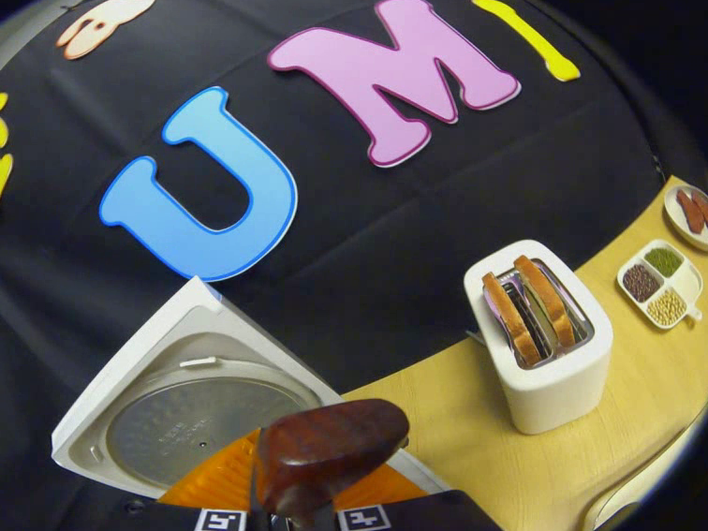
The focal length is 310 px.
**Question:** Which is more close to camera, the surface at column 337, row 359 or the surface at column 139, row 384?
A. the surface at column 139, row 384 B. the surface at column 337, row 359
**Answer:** A

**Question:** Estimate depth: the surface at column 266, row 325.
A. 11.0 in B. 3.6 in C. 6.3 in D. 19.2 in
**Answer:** D

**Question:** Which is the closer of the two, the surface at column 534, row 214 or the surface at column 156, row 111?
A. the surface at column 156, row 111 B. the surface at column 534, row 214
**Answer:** A

